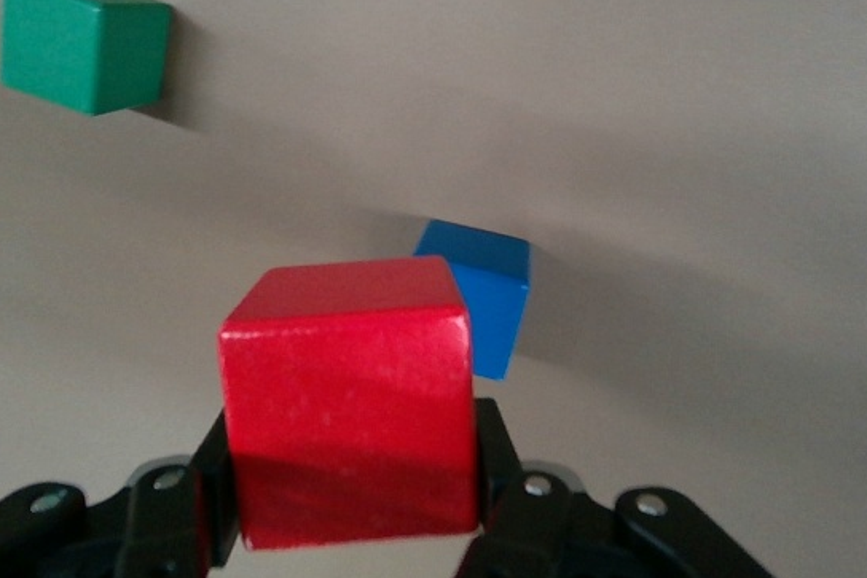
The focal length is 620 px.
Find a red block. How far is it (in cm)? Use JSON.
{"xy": [345, 357], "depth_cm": 11.9}
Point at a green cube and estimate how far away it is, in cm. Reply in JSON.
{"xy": [85, 42], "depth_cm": 25.6}
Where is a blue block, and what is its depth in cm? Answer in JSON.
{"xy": [490, 261], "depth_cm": 26.0}
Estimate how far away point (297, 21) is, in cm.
28.4
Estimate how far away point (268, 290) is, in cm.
14.1
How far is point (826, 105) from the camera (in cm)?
24.7
